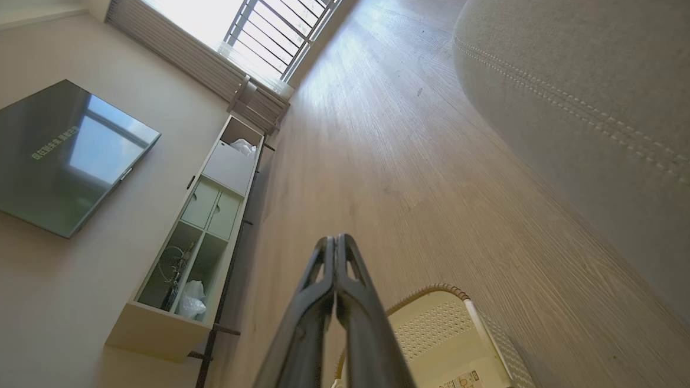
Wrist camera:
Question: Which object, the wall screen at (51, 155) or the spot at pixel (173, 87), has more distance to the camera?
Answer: Probably the spot at pixel (173, 87).

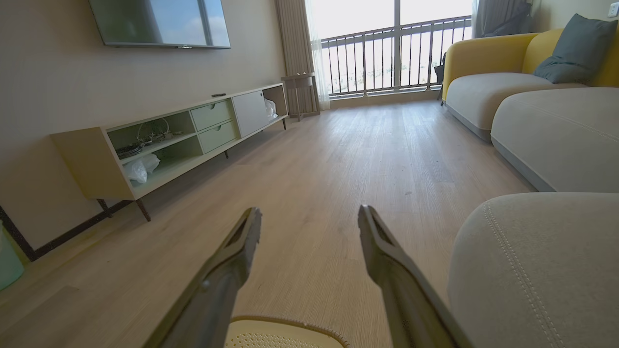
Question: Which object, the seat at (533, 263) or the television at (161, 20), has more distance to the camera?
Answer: Probably the television.

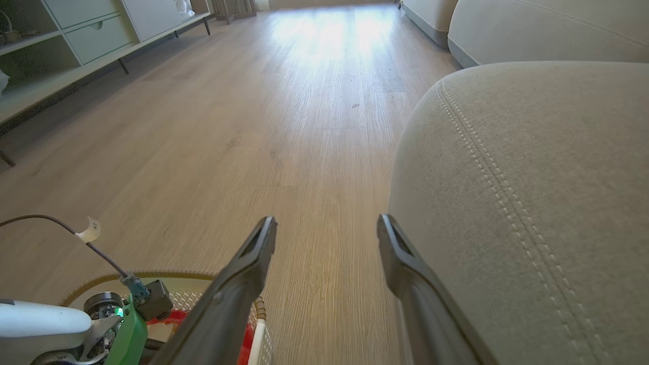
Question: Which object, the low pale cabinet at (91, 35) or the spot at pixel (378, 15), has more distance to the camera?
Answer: Probably the spot at pixel (378, 15).

